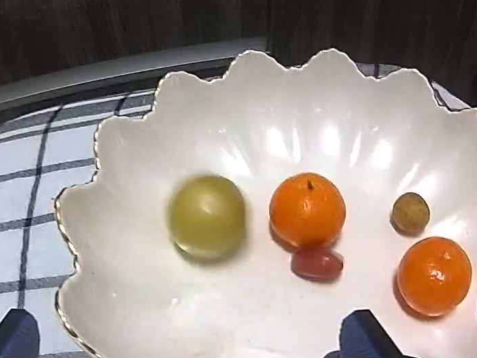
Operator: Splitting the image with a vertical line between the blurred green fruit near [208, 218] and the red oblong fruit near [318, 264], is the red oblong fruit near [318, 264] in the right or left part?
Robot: right
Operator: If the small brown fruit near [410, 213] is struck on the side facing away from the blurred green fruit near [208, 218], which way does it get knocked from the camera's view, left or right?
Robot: left
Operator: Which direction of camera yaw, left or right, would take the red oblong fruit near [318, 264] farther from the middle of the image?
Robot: left
